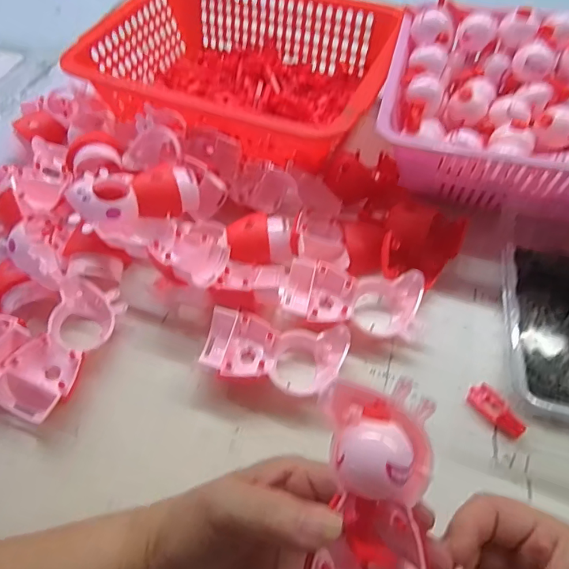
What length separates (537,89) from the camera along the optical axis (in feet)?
1.335

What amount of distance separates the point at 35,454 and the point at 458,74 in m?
0.480

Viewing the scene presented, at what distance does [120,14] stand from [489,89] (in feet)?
1.272

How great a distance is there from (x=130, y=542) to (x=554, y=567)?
20.1 centimetres

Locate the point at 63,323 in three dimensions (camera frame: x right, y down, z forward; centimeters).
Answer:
(-17.5, 3.0, 36.5)

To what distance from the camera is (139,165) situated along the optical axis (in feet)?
1.381

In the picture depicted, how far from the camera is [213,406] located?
337mm

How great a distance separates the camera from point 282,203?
1.399ft

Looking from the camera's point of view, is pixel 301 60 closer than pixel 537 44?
No

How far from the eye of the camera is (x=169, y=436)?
328 millimetres

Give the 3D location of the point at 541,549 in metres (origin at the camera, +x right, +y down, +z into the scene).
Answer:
(0.120, 0.123, 0.234)

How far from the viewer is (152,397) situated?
0.344 meters

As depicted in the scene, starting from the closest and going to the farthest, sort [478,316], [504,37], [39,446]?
[39,446]
[478,316]
[504,37]

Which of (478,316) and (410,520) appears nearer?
(410,520)

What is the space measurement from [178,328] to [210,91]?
272 mm

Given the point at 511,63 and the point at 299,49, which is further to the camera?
the point at 299,49

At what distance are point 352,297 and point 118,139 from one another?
288mm

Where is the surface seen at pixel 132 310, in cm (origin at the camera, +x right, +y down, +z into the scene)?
(-12.3, 1.9, 37.2)

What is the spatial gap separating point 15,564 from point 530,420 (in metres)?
0.314

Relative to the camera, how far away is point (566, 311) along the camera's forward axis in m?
0.356

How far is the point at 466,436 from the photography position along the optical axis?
1.055 ft

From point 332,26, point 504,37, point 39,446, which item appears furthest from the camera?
point 332,26

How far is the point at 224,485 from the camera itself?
0.226 meters
